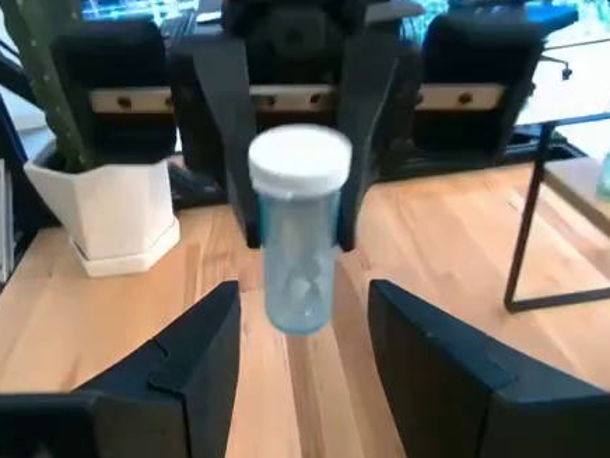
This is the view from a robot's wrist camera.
Q1. The surface at (568, 247) is how far from the camera (centimetres)?
A1. 49.0 centimeters

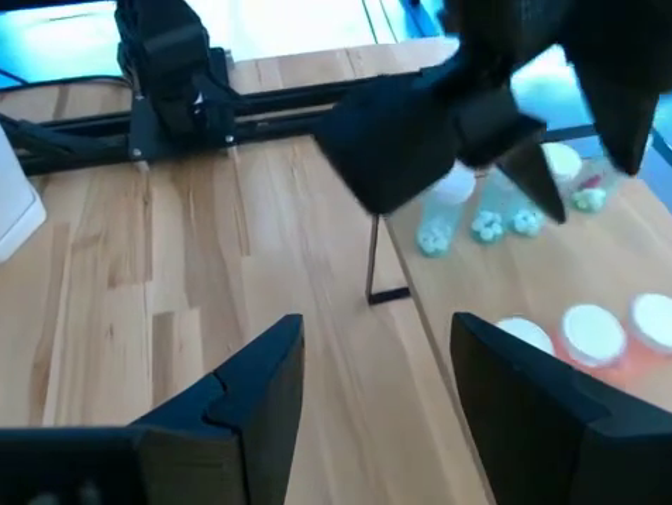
Q2. The surface at (24, 140) is how far from the camera (centimetres)?
A2. 49.8 centimeters

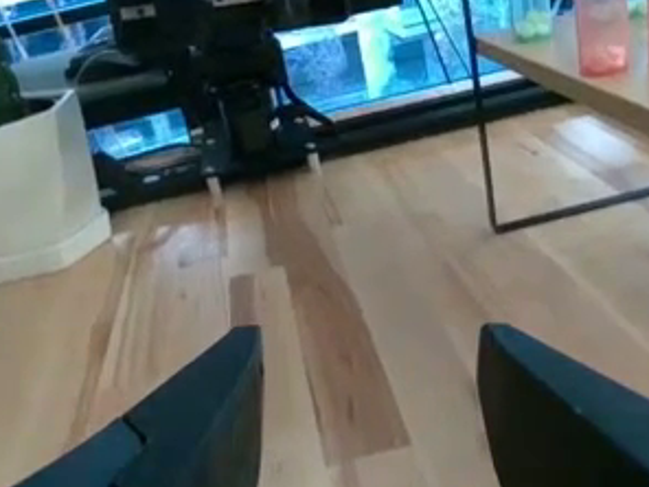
Q3. The surface at (371, 143) is how far from the camera (centimetres)?
A3. 75.8 centimeters

